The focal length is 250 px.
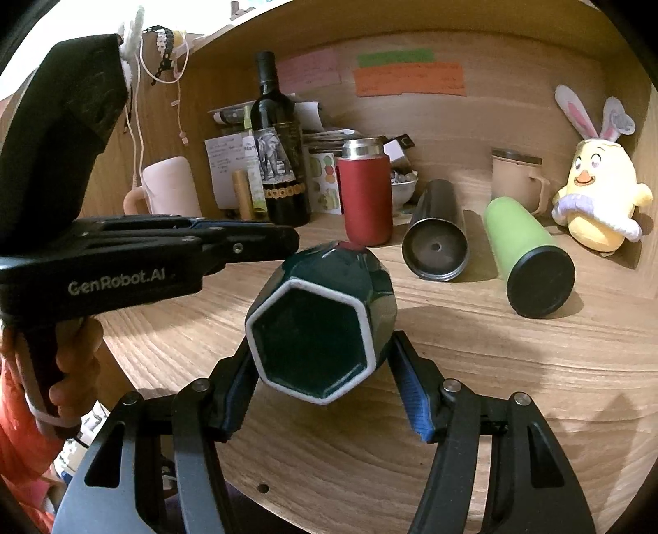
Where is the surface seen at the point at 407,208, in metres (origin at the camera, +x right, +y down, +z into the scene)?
(0.145, -0.113, 0.415)

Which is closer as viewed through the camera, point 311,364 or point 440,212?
point 311,364

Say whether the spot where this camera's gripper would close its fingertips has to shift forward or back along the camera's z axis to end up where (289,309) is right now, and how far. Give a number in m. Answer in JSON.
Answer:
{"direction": "back", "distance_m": 0.048}

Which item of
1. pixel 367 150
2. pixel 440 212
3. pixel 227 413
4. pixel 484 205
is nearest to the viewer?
pixel 227 413

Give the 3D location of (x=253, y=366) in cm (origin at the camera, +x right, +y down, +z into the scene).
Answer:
(-2.8, 3.8, 9.5)

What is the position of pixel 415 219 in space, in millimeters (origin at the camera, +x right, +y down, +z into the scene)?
(84, -49, 221)

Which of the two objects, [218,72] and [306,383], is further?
[218,72]

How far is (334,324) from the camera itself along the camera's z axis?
3.08 inches

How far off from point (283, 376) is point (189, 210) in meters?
0.343

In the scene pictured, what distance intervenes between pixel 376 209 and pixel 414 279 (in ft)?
0.316

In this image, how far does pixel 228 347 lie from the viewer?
18.4 centimetres

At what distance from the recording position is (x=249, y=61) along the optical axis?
0.392m

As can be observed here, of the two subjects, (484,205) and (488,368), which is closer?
(488,368)

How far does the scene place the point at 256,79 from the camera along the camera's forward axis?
0.482 m

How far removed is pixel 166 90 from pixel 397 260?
48.4 cm

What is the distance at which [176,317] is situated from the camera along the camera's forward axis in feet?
0.735

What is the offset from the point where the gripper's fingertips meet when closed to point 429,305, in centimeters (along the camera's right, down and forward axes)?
(8.7, -0.9, 7.0)

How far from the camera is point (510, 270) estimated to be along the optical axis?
0.510ft

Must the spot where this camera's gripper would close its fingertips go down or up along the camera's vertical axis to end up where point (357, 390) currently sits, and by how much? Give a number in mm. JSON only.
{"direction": "down", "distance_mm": 34}

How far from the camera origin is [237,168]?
428mm

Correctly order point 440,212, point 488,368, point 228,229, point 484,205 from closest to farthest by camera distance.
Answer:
point 228,229
point 488,368
point 440,212
point 484,205

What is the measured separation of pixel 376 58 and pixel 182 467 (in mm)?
557

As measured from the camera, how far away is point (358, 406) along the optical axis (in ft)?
0.428

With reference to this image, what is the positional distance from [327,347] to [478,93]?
48.0 centimetres

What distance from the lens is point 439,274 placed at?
0.226 m

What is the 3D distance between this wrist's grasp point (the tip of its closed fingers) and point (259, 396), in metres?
0.060

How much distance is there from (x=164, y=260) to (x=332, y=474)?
119mm
